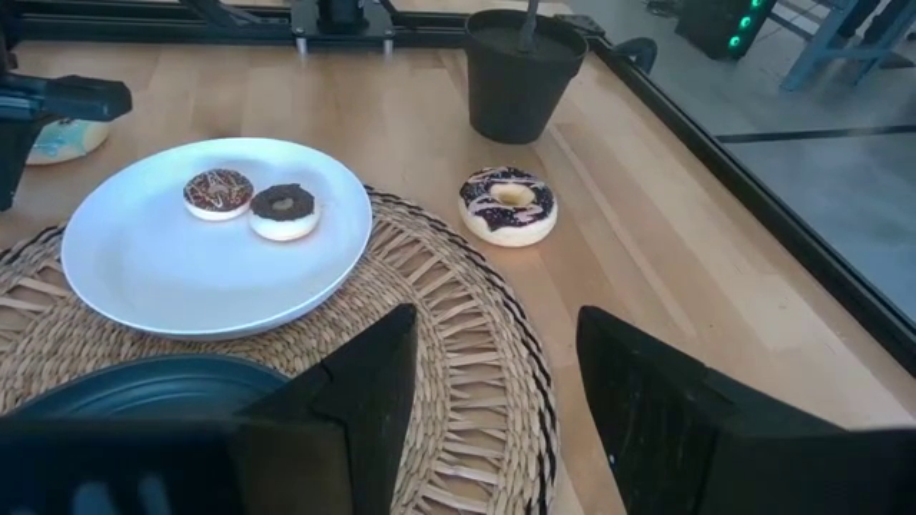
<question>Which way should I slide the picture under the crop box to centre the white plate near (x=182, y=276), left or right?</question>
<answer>right</answer>
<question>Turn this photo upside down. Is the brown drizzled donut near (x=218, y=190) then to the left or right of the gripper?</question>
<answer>right</answer>
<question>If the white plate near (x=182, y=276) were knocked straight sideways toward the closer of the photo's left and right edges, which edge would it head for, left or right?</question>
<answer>left</answer>
